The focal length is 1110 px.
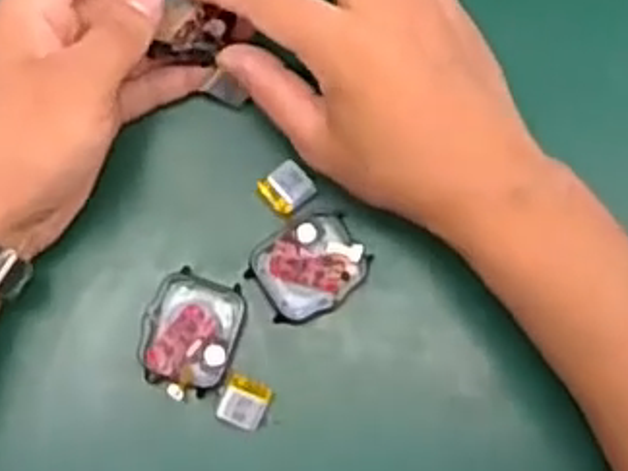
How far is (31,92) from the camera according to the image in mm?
404

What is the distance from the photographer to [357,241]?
0.467 m

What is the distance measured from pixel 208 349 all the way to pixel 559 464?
0.149 m

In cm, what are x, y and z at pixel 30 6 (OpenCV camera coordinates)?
(-10.4, -8.4, 41.1)

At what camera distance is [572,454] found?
1.458 ft

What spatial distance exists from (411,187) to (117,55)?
0.395 ft

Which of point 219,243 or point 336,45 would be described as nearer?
point 336,45

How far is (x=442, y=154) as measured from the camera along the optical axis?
1.348 ft

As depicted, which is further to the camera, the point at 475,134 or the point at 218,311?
the point at 218,311

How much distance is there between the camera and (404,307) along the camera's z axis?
1.528 feet

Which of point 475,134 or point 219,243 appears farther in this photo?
point 219,243

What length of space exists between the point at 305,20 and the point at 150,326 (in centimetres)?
14.2

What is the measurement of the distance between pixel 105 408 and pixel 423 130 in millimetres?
175

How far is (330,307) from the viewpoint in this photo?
465 millimetres

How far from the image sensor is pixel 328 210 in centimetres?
46.9

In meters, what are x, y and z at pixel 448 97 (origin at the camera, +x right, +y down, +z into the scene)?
(0.050, -0.051, 0.411)

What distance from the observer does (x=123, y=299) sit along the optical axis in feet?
1.529

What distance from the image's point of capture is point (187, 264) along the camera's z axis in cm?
46.4

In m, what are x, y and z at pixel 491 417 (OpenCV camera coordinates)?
(0.073, 0.075, 0.454)

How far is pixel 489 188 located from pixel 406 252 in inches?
2.51

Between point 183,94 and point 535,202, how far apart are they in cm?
15.5
